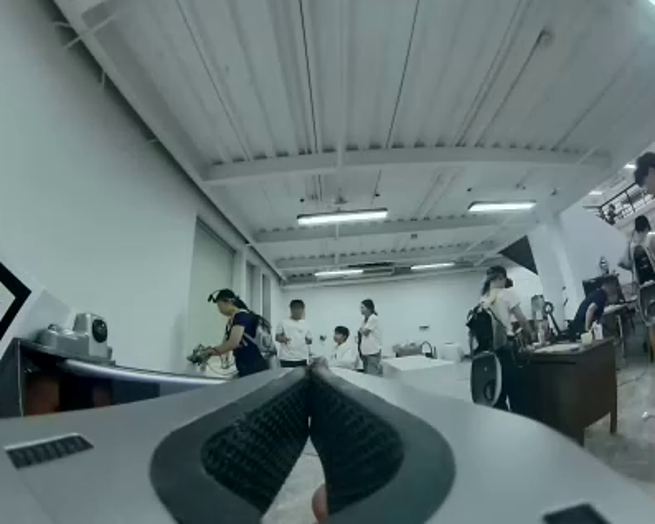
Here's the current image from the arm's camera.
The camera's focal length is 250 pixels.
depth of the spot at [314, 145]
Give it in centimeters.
245.2 cm

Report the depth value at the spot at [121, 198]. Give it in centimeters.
148.1 cm

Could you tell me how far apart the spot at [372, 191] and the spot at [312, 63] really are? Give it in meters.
2.110 m

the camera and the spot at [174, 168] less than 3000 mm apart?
yes

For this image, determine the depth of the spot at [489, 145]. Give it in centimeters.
254.8 cm

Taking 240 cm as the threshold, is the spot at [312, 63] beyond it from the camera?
no

